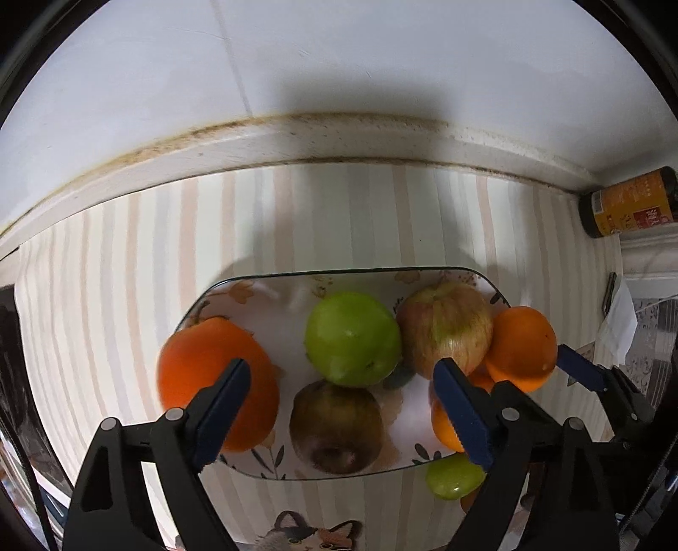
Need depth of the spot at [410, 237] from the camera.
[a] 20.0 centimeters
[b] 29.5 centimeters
a
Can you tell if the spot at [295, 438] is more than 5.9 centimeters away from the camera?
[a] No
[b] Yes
b
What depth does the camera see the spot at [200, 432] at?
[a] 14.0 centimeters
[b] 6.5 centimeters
b
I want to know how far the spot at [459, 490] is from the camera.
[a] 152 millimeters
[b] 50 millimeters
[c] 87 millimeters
a
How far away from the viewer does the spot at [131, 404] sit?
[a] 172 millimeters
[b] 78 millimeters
a
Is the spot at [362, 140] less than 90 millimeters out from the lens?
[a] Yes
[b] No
b
